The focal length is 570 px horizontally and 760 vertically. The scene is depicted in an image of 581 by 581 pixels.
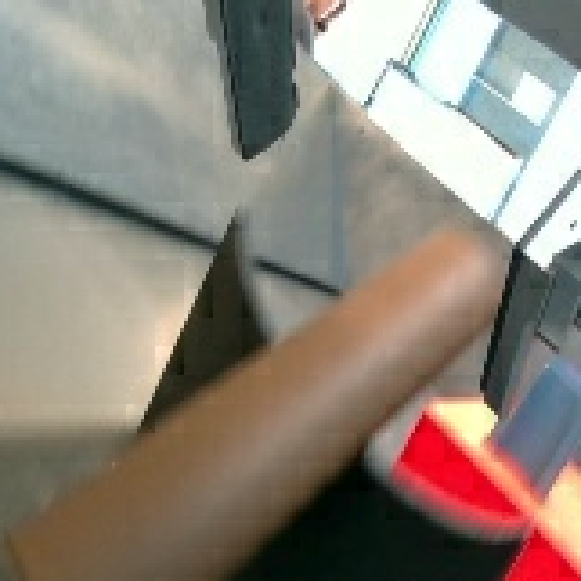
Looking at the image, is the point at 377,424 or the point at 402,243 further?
the point at 402,243

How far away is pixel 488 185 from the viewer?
1.968 metres

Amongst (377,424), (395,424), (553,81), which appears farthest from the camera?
(553,81)

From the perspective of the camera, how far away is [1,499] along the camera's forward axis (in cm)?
14.7

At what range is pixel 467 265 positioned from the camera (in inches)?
7.06

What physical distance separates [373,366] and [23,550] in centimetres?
8.7

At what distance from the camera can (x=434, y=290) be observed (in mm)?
170

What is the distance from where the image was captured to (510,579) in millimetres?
259

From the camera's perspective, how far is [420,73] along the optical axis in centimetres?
288.8

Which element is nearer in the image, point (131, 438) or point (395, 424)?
point (131, 438)

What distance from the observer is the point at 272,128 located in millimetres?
159

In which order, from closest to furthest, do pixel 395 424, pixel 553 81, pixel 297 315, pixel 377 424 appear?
1. pixel 377 424
2. pixel 395 424
3. pixel 297 315
4. pixel 553 81

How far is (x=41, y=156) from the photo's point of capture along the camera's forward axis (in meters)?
0.333

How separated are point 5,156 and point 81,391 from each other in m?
0.148

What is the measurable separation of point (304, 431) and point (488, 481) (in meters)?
0.170

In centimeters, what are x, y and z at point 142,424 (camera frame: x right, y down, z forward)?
(-5.3, 3.6, 20.7)

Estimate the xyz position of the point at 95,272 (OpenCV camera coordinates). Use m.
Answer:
(-0.098, -0.006, 0.298)

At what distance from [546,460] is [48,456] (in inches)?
9.43

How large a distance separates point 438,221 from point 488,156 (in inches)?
59.68

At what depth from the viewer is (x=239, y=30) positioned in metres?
0.136

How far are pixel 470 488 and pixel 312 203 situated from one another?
365 millimetres

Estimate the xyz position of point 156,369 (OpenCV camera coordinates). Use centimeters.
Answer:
(-6.0, 2.7, 26.1)

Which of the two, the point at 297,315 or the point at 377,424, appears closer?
the point at 377,424
